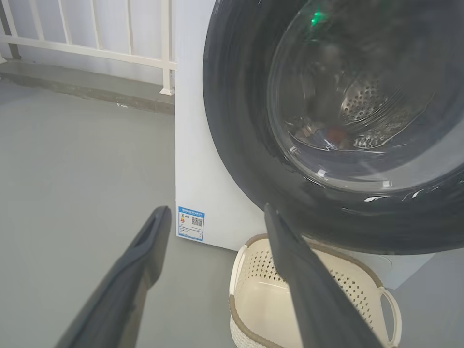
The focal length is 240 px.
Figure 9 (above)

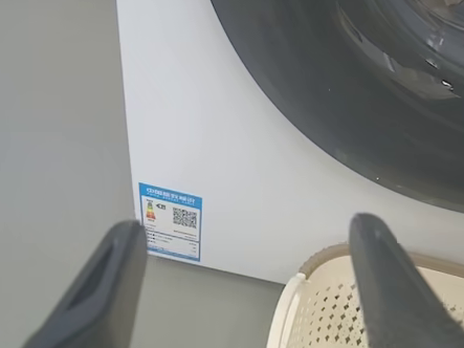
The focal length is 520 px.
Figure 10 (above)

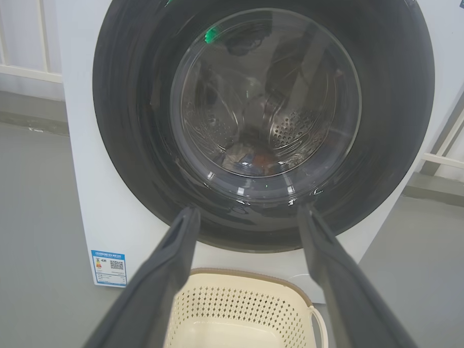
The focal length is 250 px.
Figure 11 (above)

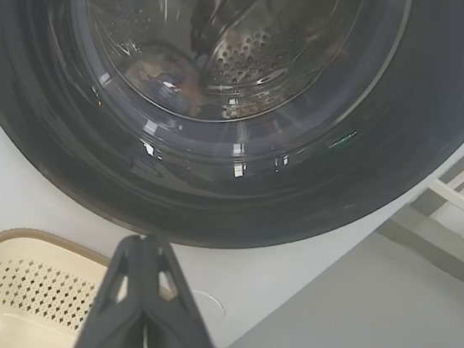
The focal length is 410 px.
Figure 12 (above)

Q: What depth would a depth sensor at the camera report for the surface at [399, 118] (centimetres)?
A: 39.6
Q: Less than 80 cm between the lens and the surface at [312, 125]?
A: Yes.
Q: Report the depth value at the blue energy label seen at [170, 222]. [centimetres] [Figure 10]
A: 52.7
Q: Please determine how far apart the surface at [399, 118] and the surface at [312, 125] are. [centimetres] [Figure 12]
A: 7.6
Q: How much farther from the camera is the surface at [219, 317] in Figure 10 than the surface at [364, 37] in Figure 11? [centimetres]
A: 25.4
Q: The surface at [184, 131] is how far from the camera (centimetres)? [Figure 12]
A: 43.0
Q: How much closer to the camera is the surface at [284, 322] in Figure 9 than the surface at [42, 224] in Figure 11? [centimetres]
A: 20.7
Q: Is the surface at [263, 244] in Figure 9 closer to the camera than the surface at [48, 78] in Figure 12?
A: No.
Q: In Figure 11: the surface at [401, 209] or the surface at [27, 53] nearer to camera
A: surface at [27, 53]
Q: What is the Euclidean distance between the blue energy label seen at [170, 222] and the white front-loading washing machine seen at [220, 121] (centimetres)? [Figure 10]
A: 15.2
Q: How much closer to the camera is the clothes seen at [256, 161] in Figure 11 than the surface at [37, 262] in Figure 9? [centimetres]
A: 7.2
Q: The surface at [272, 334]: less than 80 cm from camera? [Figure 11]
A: Yes.
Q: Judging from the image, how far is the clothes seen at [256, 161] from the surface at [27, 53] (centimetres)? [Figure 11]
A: 107.5
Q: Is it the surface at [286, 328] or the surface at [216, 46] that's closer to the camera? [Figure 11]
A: surface at [216, 46]
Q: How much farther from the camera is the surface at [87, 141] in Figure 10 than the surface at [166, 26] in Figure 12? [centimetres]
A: 33.3
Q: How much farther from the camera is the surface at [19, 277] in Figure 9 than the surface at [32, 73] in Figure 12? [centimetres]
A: 14.2
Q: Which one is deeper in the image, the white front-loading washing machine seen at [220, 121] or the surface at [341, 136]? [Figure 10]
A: white front-loading washing machine seen at [220, 121]
